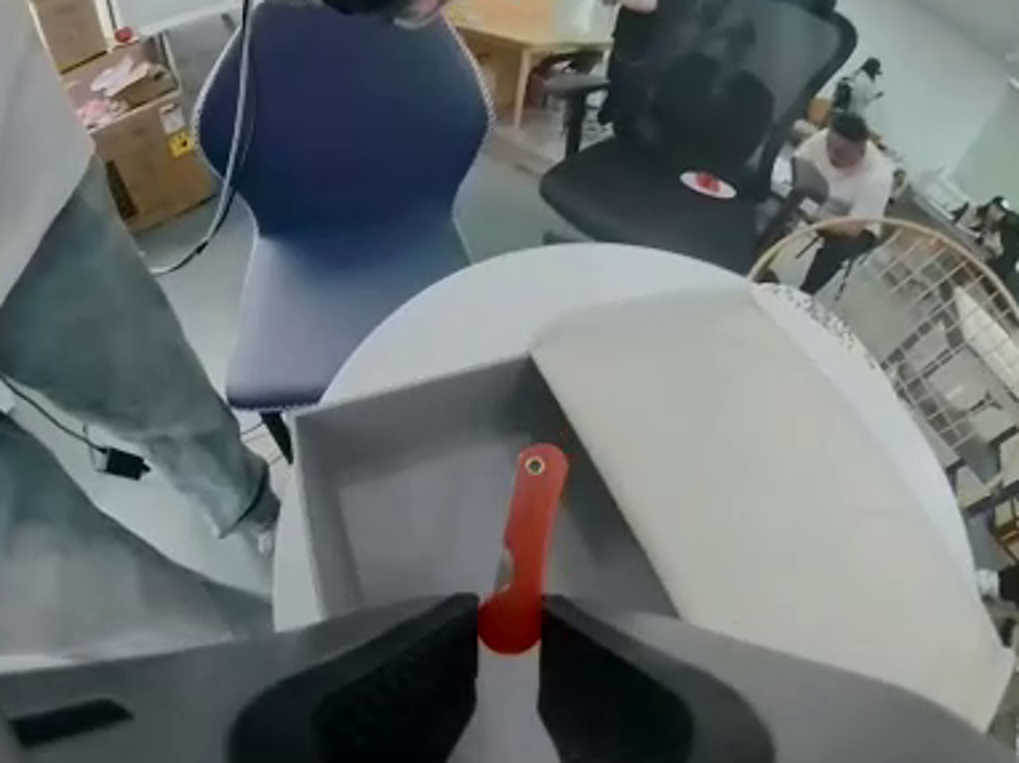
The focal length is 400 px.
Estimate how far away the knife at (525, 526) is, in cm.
11.6
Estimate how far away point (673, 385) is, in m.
0.16
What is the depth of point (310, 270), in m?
0.60
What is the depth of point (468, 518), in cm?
19.0
